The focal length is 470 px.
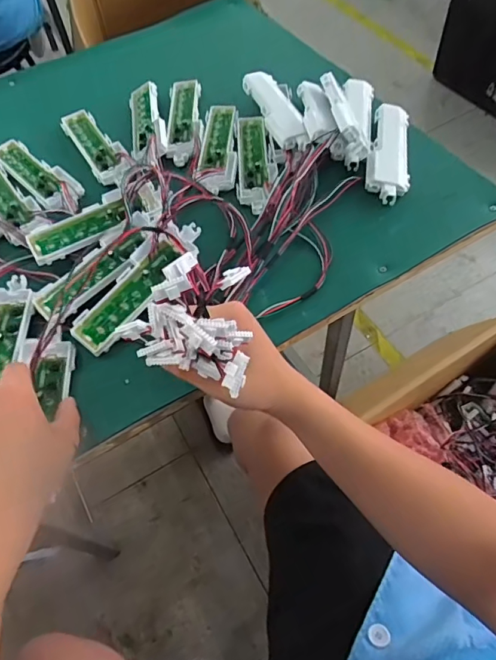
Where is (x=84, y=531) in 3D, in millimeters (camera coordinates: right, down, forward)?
(-343, 423, 981)

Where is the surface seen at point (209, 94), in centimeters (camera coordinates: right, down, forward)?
(-5.2, -31.6, 62.7)

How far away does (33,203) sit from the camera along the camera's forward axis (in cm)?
53.6

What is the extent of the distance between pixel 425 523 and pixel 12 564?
0.30 meters

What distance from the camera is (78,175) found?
1.822 feet

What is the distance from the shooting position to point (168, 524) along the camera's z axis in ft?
3.34

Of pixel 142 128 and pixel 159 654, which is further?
pixel 159 654

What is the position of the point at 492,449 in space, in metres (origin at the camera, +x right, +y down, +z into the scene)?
(0.451, 0.221, 0.862)

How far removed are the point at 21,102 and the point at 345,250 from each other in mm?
507

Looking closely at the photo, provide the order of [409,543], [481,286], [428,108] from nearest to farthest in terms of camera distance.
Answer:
[409,543], [481,286], [428,108]

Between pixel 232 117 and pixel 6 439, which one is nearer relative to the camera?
pixel 6 439

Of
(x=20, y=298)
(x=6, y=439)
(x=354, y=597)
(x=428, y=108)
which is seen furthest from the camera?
(x=428, y=108)

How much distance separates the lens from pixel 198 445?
1104 millimetres

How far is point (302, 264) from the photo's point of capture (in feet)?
1.56

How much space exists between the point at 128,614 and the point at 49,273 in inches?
30.82

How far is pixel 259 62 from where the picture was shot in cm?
63.1

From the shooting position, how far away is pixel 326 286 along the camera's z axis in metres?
0.46

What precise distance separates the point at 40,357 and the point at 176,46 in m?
0.51

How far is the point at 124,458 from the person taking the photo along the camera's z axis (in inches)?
41.53

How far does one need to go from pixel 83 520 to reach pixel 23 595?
0.17 metres

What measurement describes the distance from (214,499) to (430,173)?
0.81 meters

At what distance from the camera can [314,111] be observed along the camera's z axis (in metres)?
0.54

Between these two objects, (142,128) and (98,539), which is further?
(98,539)
